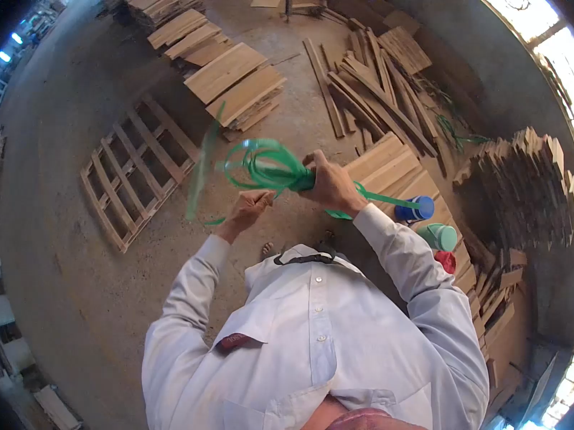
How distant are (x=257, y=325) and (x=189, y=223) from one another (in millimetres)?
1390

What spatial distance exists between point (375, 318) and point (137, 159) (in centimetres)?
192.0

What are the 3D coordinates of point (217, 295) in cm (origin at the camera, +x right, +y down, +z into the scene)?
(-50.5, 57.3, 145.4)

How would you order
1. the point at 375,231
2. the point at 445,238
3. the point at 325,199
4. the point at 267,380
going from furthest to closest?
the point at 445,238 → the point at 325,199 → the point at 375,231 → the point at 267,380

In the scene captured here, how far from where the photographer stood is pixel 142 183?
4.792ft

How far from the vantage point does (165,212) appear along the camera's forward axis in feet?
4.768

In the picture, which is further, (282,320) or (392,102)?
(392,102)

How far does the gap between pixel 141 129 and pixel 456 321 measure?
85.40 inches

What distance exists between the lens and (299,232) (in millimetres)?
1521

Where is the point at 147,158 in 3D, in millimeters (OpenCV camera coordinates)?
(-1129, -467, 1478)

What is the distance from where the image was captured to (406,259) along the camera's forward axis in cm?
36.0

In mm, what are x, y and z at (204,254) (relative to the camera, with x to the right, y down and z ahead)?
(-181, 85, 450)

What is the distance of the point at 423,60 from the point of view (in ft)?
4.875

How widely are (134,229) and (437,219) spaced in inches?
88.83

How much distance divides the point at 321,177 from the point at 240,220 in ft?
0.665

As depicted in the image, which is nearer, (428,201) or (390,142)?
(428,201)

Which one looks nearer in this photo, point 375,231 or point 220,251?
point 375,231

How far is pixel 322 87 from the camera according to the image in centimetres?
159.4

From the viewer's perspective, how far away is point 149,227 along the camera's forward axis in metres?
1.449

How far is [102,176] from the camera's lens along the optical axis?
4.809 ft

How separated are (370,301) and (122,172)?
1992 millimetres

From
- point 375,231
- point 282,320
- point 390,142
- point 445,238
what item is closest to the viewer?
point 282,320

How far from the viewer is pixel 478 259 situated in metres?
1.350
